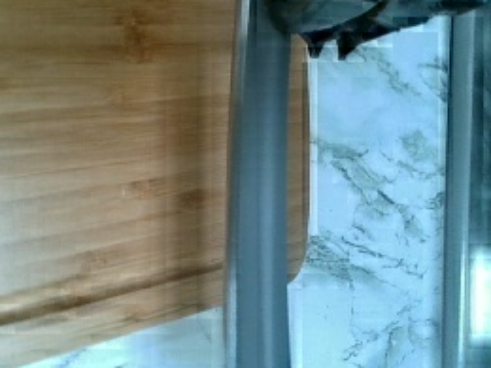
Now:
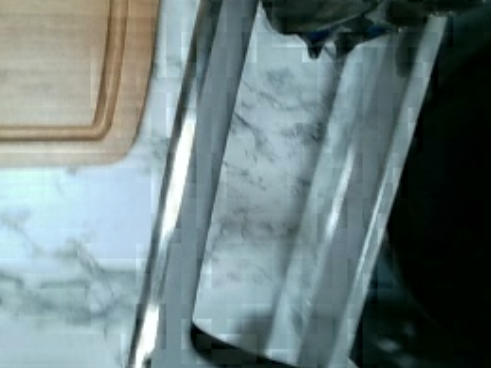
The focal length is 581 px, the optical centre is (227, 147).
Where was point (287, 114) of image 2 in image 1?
[428, 183]
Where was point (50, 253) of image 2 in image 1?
out of view
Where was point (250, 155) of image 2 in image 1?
[401, 240]
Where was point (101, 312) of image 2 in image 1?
out of view
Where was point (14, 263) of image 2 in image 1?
out of view
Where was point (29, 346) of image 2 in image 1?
out of view
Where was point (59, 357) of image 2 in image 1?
out of view
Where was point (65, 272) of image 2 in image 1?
out of view
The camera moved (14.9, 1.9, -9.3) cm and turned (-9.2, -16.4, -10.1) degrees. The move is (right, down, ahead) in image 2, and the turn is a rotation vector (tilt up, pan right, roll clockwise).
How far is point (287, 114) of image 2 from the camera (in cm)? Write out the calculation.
In image 1: (428, 183)
Lens distortion: small
With the camera's turn undone = (428, 183) rotated by (9.2, 16.4, 10.1) degrees = (637, 144)
Shift in x = 637 - 287 = 350 px
Pixels from centre = 637 - 227 = 410 px
Depth = (focal length × move right - pixels from centre × move ahead) / shift = (581 × 14.9 - 410 × (-9.3)) / 350 = (8656.9 - (-3813)) / 350 = 12469.9 / 350 = 35.6 cm
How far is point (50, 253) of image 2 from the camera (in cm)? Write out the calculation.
In image 1: out of view, so can't triangulate
Depth ≈ 34.8 cm
